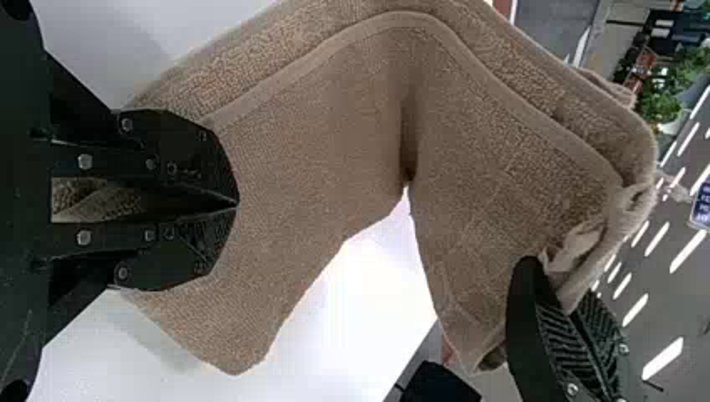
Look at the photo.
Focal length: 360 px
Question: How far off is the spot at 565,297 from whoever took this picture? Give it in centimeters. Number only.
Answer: 17.4

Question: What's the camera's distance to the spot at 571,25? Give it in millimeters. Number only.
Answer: 4426

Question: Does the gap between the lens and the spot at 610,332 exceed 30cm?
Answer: No.

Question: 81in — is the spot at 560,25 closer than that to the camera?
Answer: No.

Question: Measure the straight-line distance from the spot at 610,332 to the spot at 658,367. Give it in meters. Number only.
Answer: 6.950

